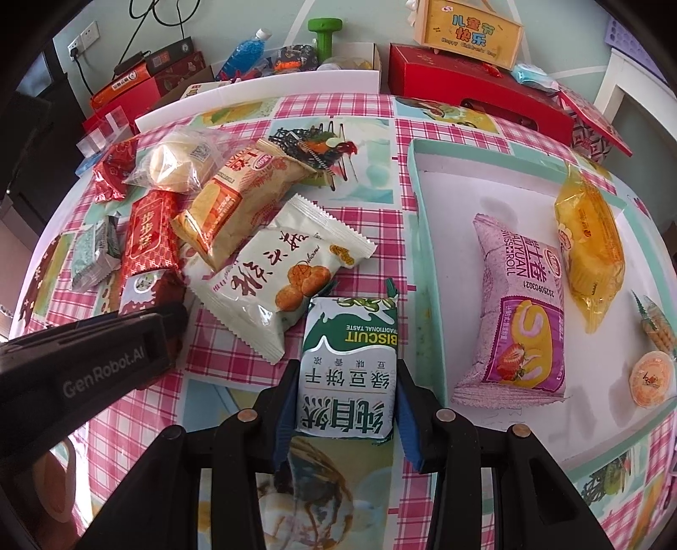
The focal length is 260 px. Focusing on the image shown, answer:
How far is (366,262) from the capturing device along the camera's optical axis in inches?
6.24

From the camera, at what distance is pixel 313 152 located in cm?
20.5

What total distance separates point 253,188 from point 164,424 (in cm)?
15.8

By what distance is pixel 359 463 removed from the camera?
0.110 m

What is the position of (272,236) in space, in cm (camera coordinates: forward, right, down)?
(14.7, -4.2, -3.7)

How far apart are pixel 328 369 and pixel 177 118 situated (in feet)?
1.451

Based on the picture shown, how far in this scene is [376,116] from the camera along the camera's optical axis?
21.7cm

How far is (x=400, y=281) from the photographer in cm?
15.2

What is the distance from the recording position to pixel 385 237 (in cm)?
16.7

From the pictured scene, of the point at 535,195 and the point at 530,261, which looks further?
the point at 535,195

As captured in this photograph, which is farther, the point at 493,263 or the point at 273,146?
the point at 273,146

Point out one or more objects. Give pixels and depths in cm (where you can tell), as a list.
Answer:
- small orange jelly cup (652, 377)
- white tray (427, 237): 13.0 cm
- purple Swiss roll pack (521, 312): 9.8 cm
- blue bottle (245, 50)
- white board (262, 92): 26.1 cm
- green biscuit pack (351, 364): 10.6 cm

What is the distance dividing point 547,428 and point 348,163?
243 millimetres

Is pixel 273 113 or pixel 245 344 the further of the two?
pixel 273 113

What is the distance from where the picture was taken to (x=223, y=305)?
0.133 metres

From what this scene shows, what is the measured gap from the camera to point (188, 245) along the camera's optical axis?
170 millimetres

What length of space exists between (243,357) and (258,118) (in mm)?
251

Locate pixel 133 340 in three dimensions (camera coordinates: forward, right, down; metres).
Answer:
(0.085, -0.092, 0.018)
